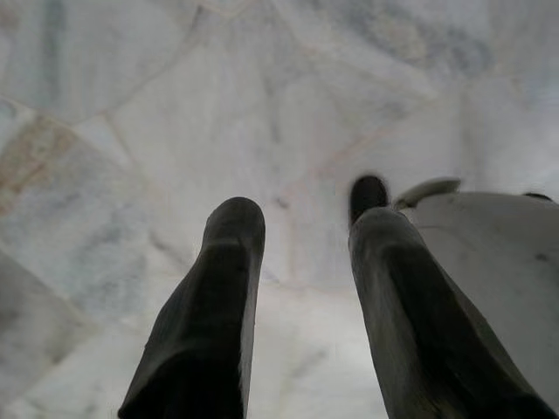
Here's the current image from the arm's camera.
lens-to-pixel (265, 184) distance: 667 mm
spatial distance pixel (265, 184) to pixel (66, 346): 618 mm
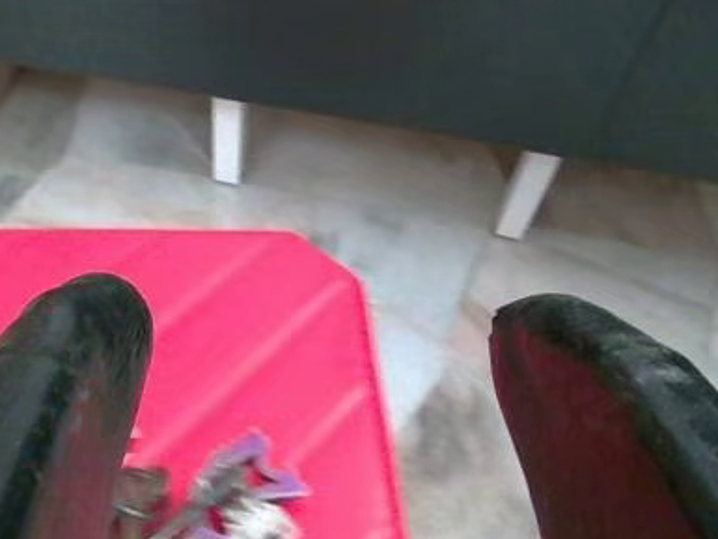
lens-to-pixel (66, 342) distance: 71 mm
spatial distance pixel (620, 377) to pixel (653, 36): 759 mm
